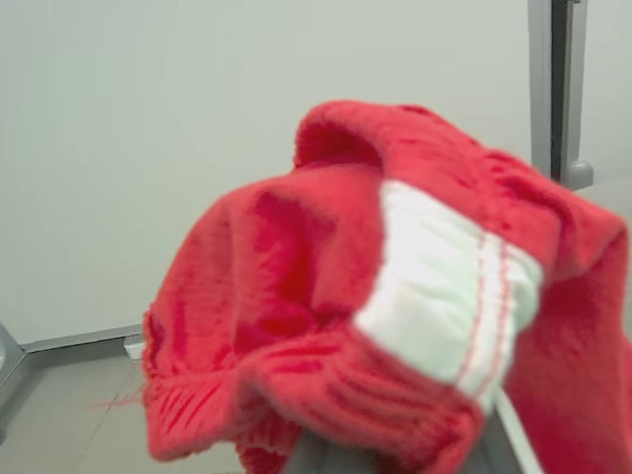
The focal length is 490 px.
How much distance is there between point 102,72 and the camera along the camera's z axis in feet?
2.259

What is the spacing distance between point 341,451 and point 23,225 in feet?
2.906

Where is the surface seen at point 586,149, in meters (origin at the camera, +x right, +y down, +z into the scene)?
(0.407, -0.136, 0.675)

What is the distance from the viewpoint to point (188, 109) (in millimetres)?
703

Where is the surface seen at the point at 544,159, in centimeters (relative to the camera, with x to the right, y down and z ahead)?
(34.4, -12.1, 68.7)

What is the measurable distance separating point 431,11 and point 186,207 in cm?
45.3

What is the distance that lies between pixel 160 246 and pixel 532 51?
634 mm

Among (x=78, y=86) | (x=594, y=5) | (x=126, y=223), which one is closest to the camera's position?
(x=594, y=5)

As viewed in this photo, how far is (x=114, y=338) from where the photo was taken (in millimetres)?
1036

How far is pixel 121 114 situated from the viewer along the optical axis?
718mm

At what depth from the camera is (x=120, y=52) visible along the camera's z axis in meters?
0.672

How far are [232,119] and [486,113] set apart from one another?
0.356 m

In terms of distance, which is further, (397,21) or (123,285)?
(123,285)

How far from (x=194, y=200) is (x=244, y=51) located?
0.780 feet

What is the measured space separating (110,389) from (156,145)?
460 millimetres

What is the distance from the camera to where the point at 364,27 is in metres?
0.622

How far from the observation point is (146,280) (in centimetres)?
86.5

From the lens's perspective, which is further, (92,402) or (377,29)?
(92,402)

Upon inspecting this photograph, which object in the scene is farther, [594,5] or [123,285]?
[123,285]

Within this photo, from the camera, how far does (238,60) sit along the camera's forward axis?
66.2 cm

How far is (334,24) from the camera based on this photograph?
2.048ft

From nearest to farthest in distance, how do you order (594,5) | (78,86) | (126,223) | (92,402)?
1. (594,5)
2. (78,86)
3. (126,223)
4. (92,402)

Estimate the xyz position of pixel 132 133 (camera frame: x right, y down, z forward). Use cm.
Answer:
(-25.0, -14.4, 73.0)
